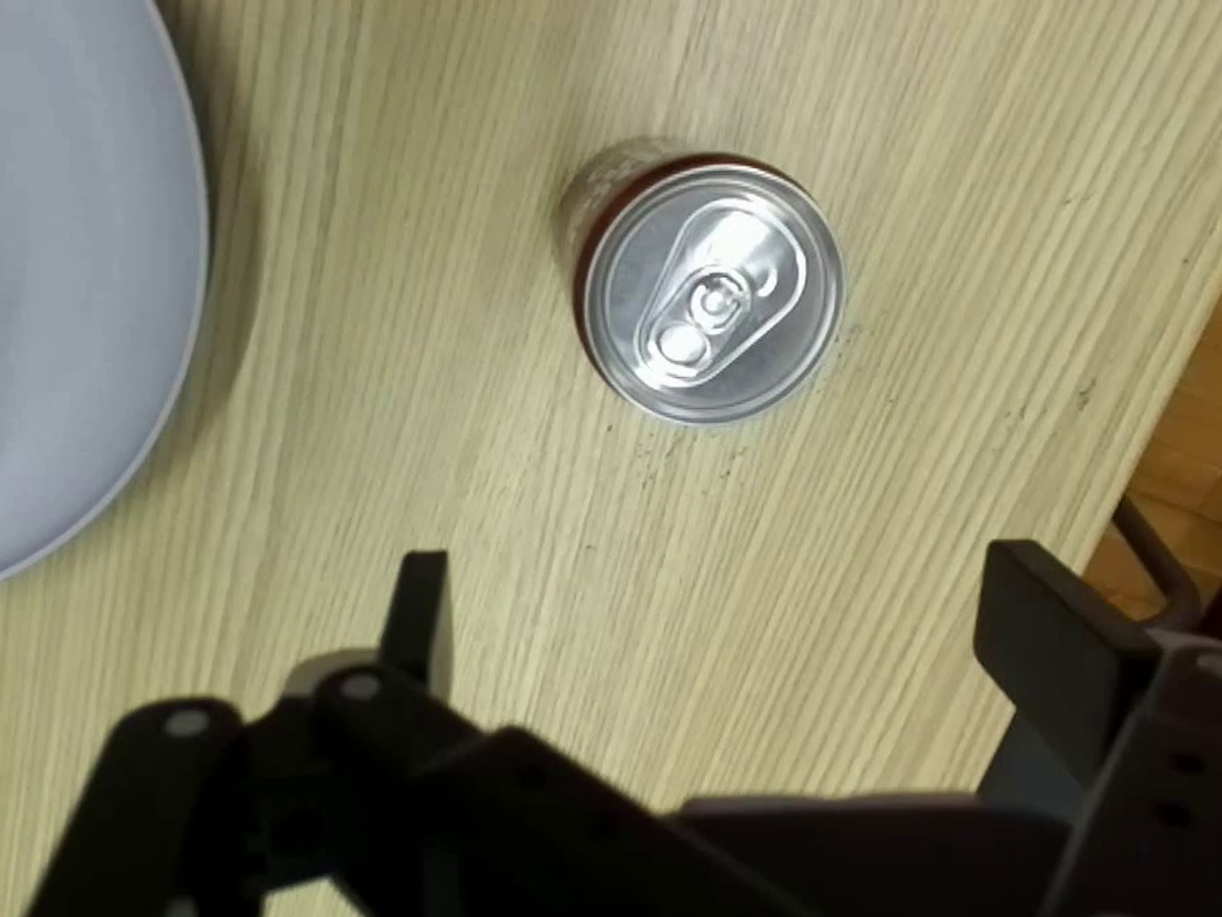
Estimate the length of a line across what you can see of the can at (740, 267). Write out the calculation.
Actual size ~ 5.5 cm
Opposite edges: (574, 306), (836, 245)
Size in pixels = sqrt((836 - 574)**2 + (306 - 245)**2) = 269 px
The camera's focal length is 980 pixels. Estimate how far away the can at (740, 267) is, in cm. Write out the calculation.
Depth = focal length * actual size / size in pixels = 980 * 5.5 / 269 = 20.0 cm
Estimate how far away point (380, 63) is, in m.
0.280
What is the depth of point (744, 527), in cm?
33.4
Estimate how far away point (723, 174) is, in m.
0.193
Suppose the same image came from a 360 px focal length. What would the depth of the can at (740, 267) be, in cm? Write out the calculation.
Depth = focal length * actual size / size in pixels = 360 * 5.5 / 269 = 7.4 cm
